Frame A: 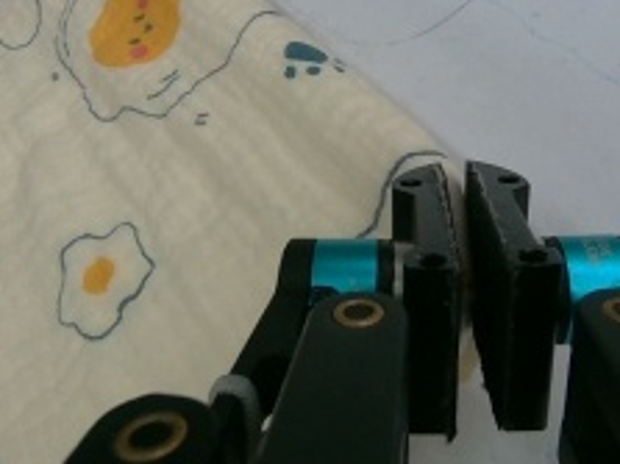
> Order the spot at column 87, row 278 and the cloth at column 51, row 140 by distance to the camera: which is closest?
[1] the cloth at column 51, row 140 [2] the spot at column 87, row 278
2
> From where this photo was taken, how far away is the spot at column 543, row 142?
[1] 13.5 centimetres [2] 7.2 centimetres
1
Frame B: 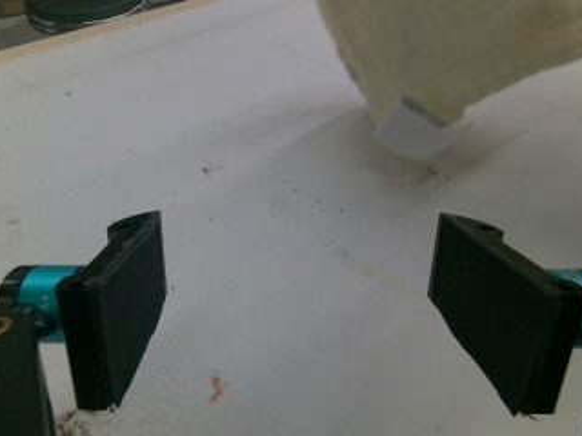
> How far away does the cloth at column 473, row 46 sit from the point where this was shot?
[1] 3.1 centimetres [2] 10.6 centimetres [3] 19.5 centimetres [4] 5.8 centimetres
3
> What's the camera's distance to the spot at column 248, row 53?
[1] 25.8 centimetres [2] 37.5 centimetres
2
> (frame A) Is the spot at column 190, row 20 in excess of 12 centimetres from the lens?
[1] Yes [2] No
1
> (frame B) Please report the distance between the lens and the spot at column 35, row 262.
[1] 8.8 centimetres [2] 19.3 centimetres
2
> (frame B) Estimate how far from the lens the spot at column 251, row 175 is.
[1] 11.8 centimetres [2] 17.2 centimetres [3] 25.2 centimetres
3
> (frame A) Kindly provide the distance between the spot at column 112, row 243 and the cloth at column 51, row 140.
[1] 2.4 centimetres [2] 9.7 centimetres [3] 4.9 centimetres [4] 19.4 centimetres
3
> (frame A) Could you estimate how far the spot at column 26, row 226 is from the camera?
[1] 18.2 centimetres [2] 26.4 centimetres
1
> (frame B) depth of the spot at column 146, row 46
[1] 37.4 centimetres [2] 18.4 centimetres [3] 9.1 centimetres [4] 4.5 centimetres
1
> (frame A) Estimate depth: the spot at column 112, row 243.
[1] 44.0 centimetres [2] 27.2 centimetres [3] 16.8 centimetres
3
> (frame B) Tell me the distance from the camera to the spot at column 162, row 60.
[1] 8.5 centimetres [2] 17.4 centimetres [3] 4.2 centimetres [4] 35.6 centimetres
4
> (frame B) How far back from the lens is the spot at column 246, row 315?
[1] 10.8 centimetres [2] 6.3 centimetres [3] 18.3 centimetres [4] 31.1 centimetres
3
